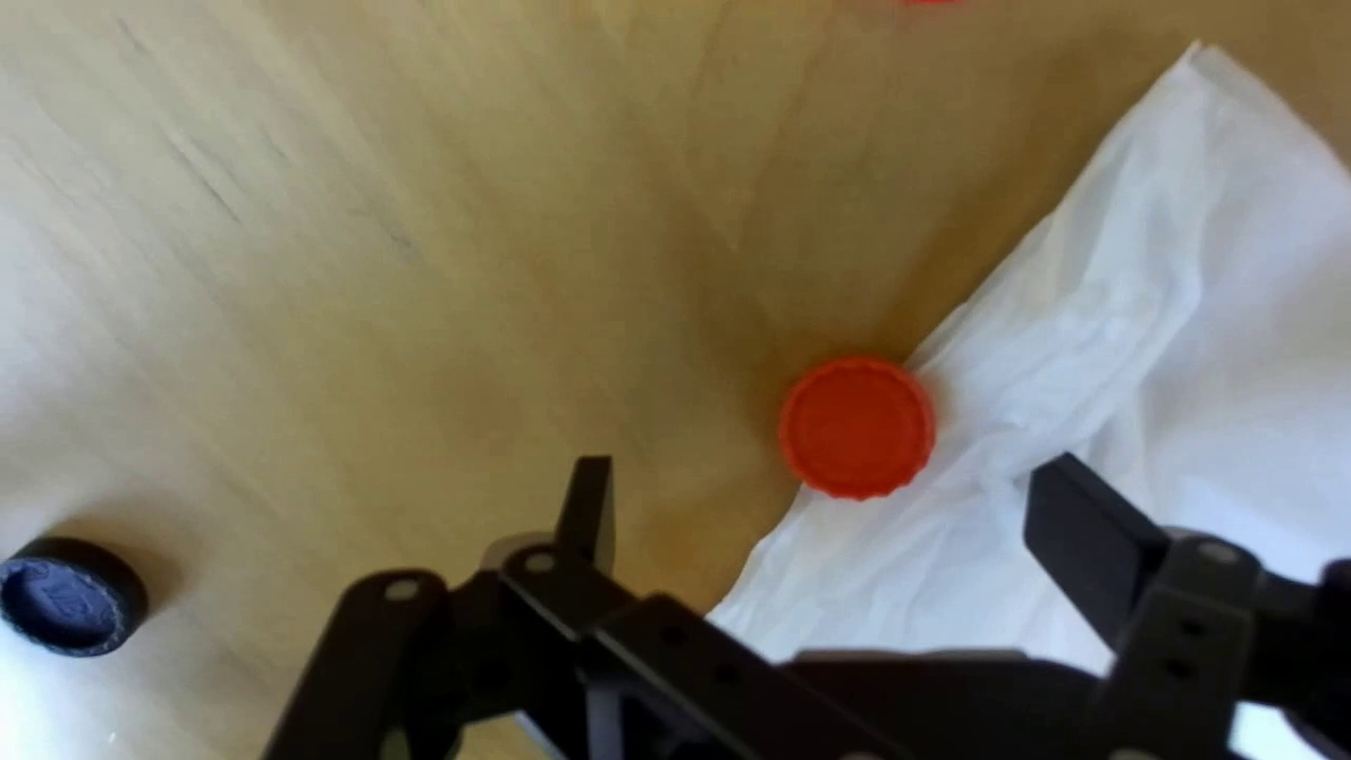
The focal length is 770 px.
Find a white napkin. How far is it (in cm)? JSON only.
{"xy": [1245, 349], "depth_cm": 15.9}
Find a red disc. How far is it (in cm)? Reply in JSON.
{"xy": [858, 426], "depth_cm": 16.2}
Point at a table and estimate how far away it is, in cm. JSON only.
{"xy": [422, 265], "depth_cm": 15.3}
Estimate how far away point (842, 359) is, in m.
0.158
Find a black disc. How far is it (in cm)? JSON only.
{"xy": [71, 599], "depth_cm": 18.4}
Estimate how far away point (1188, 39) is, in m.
0.136
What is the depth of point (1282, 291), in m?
0.153
